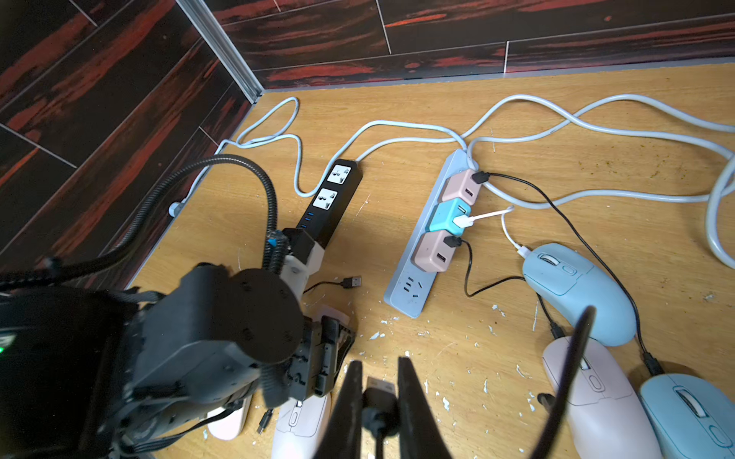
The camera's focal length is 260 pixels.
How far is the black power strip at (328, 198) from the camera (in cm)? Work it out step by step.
True span ~ 5.6 cm
Opposite edges: (317, 191), (345, 208)
Apparent span = sqrt((345 - 317)**2 + (208 - 191)**2) = 33 px
Depth = focal length * true span / apparent span = 260 * 5.6 / 33 = 44.1 cm
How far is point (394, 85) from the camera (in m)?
0.562
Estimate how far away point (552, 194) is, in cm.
34.3
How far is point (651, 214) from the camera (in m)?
0.297
